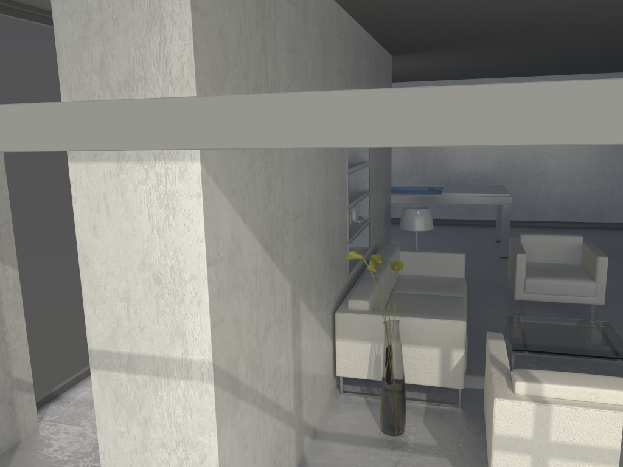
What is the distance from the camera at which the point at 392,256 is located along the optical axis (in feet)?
15.1

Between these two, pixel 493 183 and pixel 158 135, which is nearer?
pixel 158 135

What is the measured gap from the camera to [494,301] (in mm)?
5408

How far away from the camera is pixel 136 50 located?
5.43 feet

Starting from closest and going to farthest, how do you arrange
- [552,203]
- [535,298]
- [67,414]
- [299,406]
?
[299,406] → [67,414] → [535,298] → [552,203]

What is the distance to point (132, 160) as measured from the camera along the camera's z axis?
1730mm

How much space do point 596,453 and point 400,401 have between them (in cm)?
106

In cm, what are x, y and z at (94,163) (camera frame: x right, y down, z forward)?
(-71, -23, 177)

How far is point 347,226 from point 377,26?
5.23 feet

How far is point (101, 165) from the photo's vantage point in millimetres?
1765

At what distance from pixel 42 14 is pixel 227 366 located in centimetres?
272

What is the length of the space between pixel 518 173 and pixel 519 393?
748cm

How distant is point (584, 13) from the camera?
3.82 m

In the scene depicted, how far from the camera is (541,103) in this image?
16.8 inches

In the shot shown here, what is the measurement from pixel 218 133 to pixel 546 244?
5.39 m

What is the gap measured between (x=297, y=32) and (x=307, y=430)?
2091mm

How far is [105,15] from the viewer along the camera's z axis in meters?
1.66

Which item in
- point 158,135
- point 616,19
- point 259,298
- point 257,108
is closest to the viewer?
point 257,108

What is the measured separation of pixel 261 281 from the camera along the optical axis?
7.28 ft

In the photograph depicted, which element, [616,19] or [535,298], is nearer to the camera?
[616,19]

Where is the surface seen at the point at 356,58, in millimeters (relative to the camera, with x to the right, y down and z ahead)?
(329, -1288, 3974)

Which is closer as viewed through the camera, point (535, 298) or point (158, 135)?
point (158, 135)

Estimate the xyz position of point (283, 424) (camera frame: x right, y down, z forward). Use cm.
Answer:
(-13, 91, 255)
